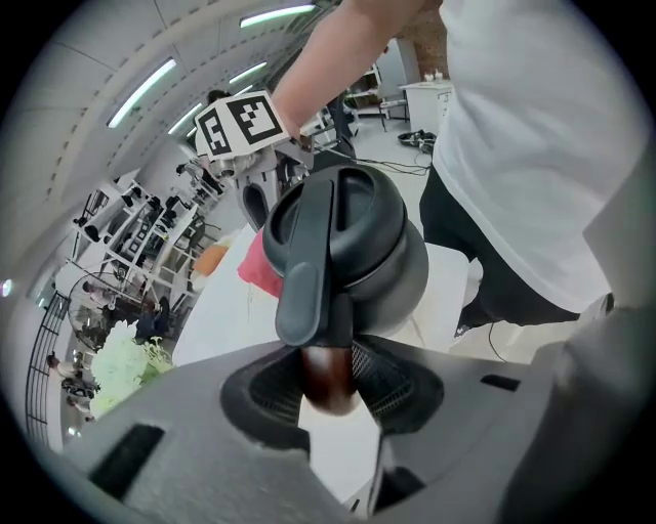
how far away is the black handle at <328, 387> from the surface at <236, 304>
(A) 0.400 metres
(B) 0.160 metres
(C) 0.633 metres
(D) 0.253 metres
A
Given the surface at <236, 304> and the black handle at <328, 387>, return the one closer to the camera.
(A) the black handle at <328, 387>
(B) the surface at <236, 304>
A
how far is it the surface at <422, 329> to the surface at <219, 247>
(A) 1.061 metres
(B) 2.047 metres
B
